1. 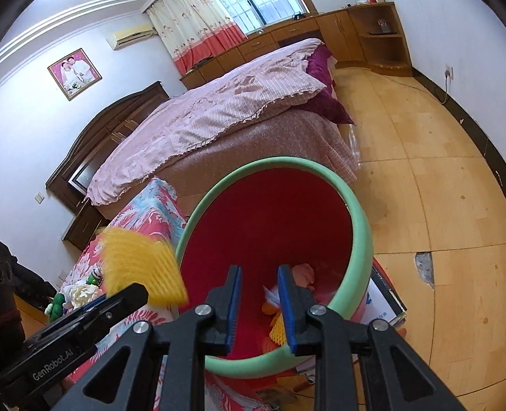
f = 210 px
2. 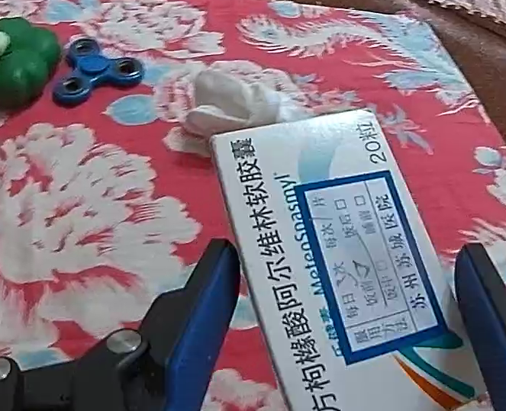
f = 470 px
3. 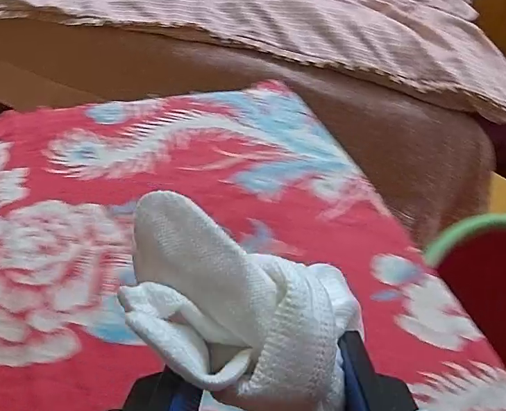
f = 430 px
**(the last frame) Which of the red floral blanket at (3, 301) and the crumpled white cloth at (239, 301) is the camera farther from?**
The red floral blanket

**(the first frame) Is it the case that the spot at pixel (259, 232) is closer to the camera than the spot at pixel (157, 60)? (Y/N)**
Y

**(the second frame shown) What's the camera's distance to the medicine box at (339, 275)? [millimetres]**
Approx. 112 mm

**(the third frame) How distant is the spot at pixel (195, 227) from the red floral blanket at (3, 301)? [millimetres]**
Approx. 158 mm

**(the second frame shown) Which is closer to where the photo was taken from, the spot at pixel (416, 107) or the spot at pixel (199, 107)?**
The spot at pixel (199, 107)

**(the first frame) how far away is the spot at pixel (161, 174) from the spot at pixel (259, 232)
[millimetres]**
Approx. 677 mm

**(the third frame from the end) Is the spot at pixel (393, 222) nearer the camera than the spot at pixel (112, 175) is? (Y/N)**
Y

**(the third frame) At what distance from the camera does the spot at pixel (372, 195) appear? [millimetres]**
Approx. 298 mm

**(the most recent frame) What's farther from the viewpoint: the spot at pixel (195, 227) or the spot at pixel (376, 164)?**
The spot at pixel (376, 164)

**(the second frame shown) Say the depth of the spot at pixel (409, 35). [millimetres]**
Approx. 452 mm

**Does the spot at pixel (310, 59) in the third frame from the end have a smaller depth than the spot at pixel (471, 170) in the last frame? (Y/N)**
N

